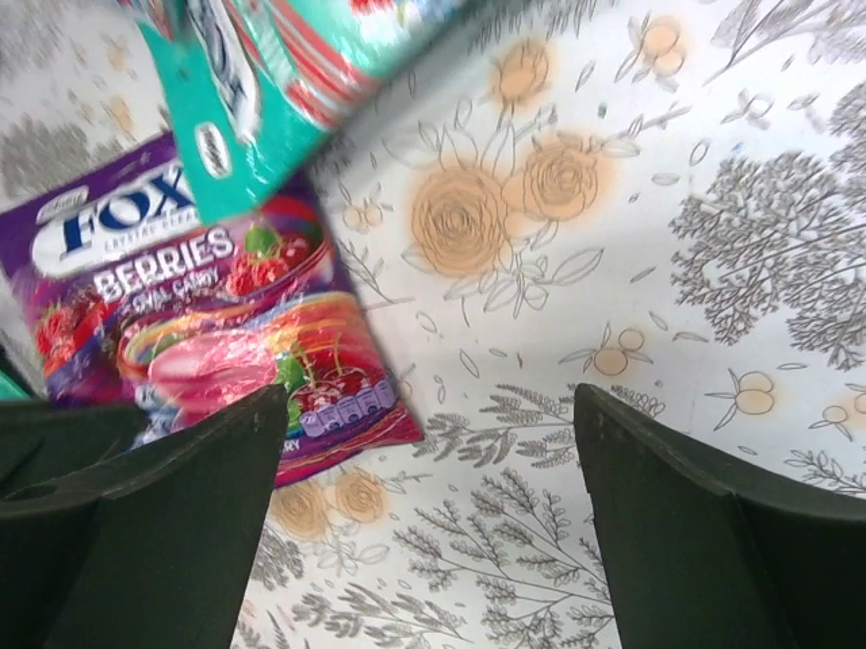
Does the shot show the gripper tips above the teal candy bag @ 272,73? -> nope
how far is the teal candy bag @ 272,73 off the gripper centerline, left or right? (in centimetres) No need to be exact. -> 6 centimetres left
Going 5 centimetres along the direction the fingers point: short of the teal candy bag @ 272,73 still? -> yep
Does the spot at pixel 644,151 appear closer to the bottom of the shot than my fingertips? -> nope
